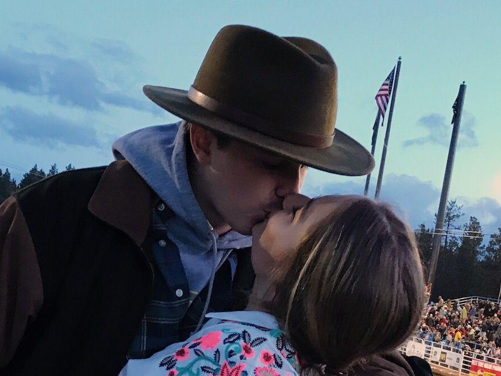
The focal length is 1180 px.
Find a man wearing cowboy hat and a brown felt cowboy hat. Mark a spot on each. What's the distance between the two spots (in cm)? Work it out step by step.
Man wearing cowboy hat: pixel (74, 336), depth ≈ 178.0 cm
Brown felt cowboy hat: pixel (269, 99), depth ≈ 184.9 cm
Gap across the image ≈ 47.4 cm
Depth gap = 184.9 − 178.0 = 6.9 cm
Distance = √(gap across the image² + depth gap²) = √(47.4² + 6.9²) = 47.9 cm
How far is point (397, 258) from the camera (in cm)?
165.7
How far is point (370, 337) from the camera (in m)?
1.673
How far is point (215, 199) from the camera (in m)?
1.862
